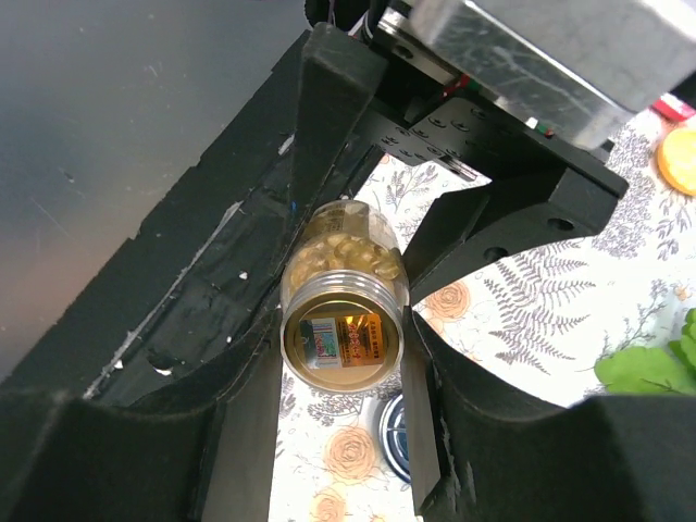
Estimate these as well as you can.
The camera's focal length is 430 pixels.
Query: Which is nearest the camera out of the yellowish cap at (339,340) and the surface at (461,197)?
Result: It's the yellowish cap at (339,340).
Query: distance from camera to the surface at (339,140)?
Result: I'd say 14.0cm.
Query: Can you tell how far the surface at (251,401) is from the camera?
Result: About 8.0cm from the camera.
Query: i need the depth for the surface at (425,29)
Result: 6.9cm.
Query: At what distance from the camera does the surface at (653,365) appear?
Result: 34.8cm, roughly.
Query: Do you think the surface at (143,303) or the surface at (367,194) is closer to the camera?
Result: The surface at (143,303) is closer.
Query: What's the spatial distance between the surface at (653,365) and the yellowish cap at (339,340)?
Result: Roughly 33.6cm in a straight line.
